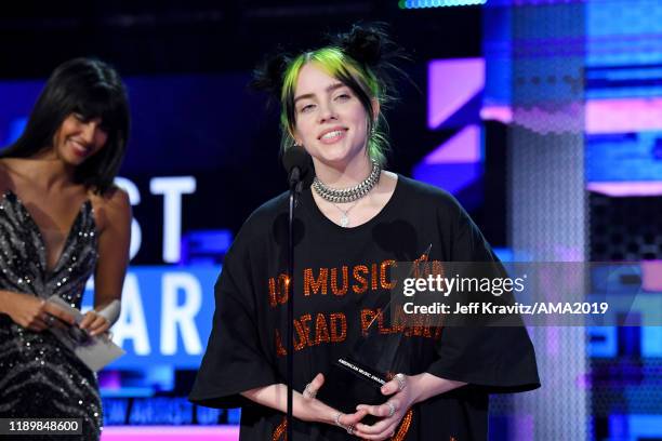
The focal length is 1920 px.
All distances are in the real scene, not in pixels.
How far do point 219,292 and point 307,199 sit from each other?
33 centimetres

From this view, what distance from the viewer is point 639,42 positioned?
23.9 feet

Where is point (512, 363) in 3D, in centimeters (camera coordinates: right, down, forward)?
(44, 34, 461)

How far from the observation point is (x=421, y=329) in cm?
466

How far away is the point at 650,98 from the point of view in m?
7.18

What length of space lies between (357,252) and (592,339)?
2579mm

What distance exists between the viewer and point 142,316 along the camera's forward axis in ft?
26.2

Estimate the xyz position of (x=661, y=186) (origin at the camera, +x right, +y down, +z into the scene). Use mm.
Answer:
(1239, -128, 7199)

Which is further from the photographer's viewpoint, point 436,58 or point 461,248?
point 436,58

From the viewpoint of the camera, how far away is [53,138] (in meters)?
5.87

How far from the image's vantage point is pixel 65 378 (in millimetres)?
5672

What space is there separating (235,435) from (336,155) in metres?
3.17

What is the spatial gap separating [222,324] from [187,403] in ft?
10.2

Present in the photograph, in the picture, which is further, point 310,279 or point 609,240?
point 609,240

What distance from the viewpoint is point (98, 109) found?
5.84 m

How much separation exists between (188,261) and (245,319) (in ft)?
10.3

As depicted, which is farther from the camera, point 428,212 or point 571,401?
point 571,401

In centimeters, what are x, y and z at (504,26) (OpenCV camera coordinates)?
(68, -76, 754)

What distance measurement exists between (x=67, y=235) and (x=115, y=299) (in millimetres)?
266

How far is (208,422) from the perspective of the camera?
774 centimetres

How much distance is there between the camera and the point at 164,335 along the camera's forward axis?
7.91 metres
